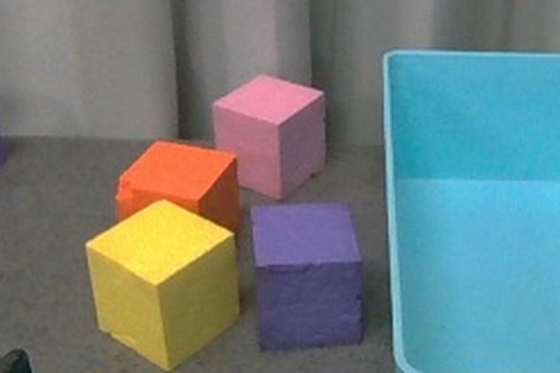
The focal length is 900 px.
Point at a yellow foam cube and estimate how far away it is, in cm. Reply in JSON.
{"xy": [163, 265], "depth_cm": 47.7}
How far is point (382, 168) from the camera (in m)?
0.70
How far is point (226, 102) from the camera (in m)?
0.66
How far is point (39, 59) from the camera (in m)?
0.72
